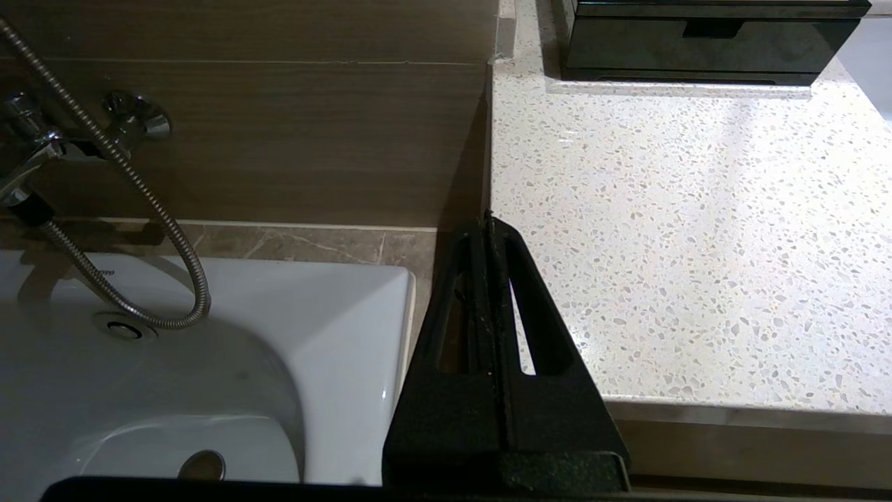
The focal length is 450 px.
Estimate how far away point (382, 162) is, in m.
0.522
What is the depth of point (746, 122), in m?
0.363
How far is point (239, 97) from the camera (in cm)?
46.3
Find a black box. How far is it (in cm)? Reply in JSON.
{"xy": [658, 40], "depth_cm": 36.5}
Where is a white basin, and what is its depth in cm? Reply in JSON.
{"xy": [265, 385], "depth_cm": 59.1}
